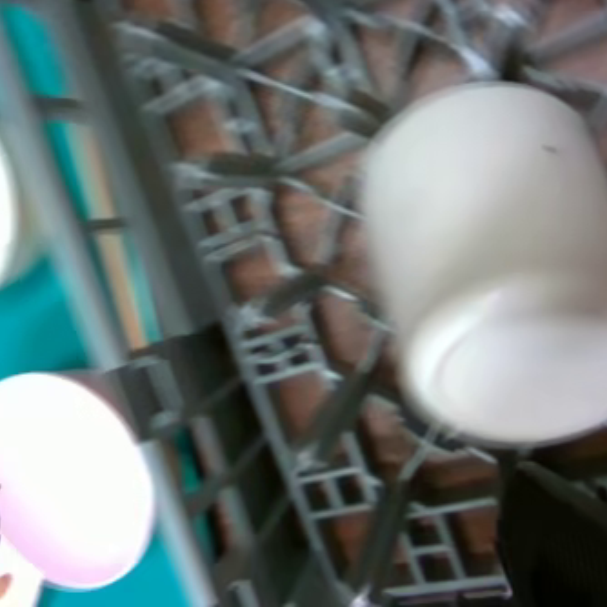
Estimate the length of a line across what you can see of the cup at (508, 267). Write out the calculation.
Physical size ≈ 8.7 cm
Edge pixels: (461, 86), (554, 439)
Size in the image = sqrt((554 - 461)^2 + (439 - 86)^2) = 365 px
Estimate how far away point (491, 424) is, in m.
0.132
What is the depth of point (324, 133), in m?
0.264
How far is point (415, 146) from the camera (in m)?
0.148
